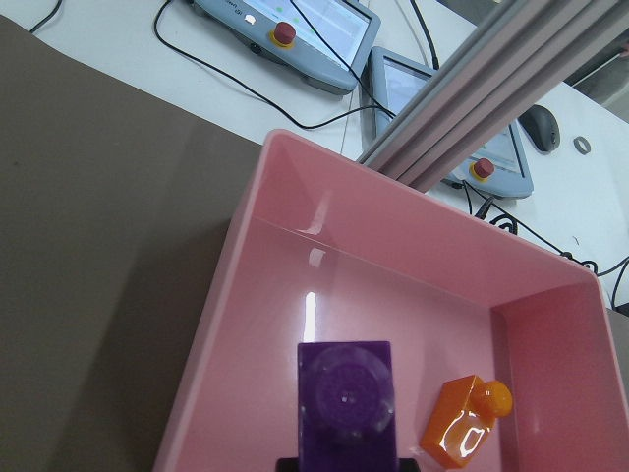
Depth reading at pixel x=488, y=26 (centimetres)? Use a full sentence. Relative to the camera, pixel x=488, y=26 sits at a depth of 29.8 cm.
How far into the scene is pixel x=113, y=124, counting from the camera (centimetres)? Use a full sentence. In this image, the depth of pixel x=113, y=124 is roughly 37.9 cm.
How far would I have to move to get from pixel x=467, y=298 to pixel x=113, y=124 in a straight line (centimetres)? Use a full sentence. The real-world distance between pixel x=467, y=298 and pixel x=113, y=124 is approximately 36.5 cm.
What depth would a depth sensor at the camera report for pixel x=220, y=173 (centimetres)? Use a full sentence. Along the camera's viewing axis, pixel x=220, y=173 is 40.4 cm out.
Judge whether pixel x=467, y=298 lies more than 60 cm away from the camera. No.
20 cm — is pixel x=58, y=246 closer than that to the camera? No.
